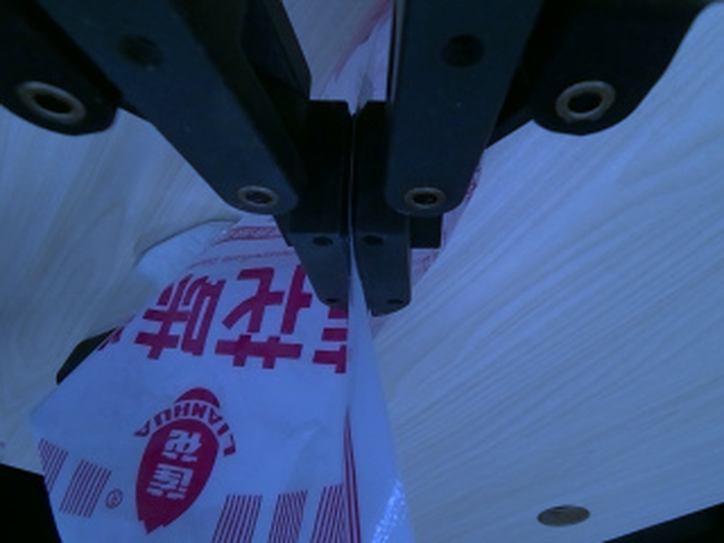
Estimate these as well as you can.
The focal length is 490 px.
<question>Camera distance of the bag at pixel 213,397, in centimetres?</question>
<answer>12.9 centimetres.</answer>
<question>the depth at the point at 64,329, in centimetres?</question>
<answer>31.7 centimetres.</answer>
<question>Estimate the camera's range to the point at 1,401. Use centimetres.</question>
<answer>37.8 centimetres.</answer>
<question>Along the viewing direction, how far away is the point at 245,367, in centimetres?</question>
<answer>12.9 centimetres.</answer>
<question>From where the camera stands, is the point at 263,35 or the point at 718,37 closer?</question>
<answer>The point at 263,35.</answer>
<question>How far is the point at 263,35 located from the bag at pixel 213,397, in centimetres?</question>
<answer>9.2 centimetres.</answer>
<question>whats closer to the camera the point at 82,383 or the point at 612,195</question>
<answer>The point at 82,383.</answer>
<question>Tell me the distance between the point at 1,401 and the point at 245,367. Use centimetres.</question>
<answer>34.8 centimetres.</answer>
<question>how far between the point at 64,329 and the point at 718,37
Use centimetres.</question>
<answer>37.0 centimetres.</answer>
